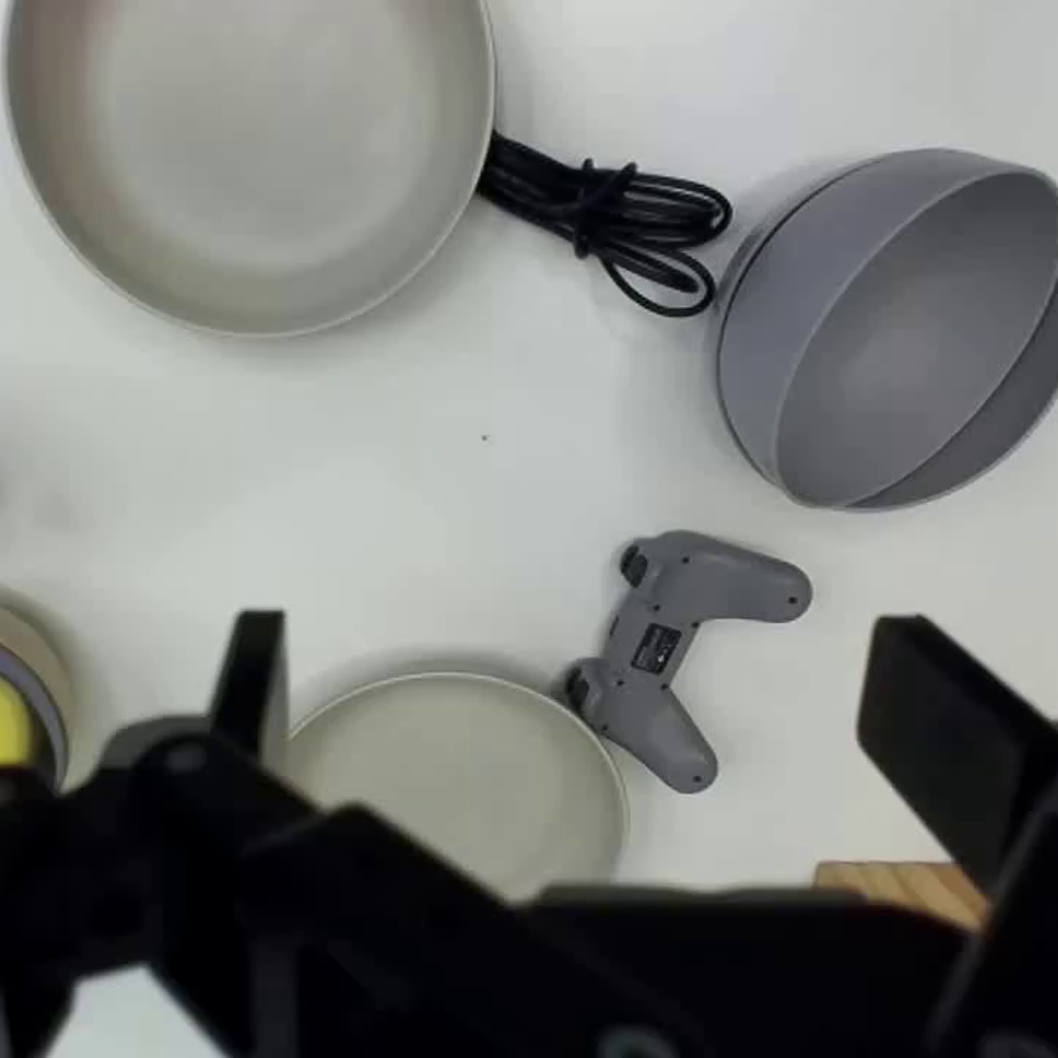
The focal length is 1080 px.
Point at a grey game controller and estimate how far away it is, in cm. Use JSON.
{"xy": [698, 578], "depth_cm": 58.5}
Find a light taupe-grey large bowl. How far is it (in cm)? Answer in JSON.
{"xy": [253, 134], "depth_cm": 52.9}
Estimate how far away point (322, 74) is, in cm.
52.0
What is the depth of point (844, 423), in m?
0.563
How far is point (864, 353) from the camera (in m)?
0.562
